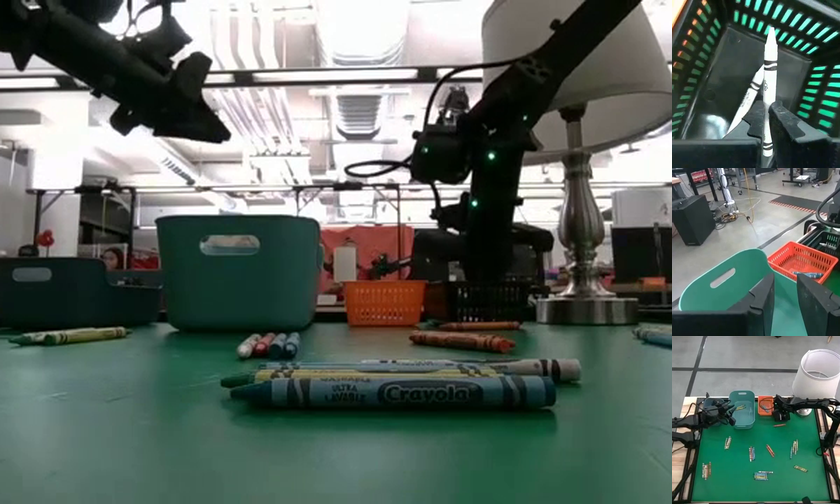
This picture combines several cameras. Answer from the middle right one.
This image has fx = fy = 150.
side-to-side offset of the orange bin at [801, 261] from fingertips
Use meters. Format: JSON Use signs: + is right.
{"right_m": 0.077}
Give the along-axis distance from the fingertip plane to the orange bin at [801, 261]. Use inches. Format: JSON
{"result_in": 12.8}
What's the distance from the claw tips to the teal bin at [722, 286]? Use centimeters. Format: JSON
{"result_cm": 24.0}
